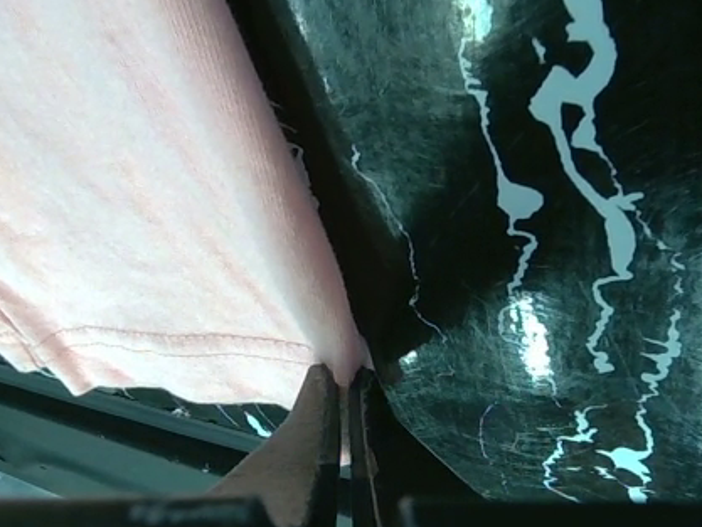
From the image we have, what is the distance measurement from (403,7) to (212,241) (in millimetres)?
67

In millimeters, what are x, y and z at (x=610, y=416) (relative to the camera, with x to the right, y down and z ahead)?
(51, 30, 128)

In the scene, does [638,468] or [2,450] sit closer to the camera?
[638,468]

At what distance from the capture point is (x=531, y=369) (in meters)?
0.128

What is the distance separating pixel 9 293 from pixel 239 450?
101mm

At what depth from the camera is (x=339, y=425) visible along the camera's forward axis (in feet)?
0.363

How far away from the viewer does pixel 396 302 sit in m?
0.132

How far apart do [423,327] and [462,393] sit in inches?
0.83

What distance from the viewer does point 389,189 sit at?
0.111 m

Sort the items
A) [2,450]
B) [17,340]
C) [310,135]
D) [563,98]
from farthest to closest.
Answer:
[2,450]
[17,340]
[310,135]
[563,98]

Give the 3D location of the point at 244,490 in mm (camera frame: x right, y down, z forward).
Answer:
(-13, 28, 80)

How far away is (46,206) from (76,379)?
78 millimetres

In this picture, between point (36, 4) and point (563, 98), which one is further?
point (36, 4)

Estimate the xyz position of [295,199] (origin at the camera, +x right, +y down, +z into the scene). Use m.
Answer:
(-0.010, -0.011, 0.118)

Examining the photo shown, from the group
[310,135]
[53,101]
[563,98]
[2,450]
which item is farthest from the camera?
[2,450]

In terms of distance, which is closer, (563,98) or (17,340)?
(563,98)

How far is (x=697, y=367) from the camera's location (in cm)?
10.9

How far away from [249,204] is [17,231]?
0.082 meters

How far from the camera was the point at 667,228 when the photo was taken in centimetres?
9.3

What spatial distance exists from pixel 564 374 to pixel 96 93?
102 mm

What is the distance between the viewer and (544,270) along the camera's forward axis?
0.108 m

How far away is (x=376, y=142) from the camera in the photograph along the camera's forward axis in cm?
10.5

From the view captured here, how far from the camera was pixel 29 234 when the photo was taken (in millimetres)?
167
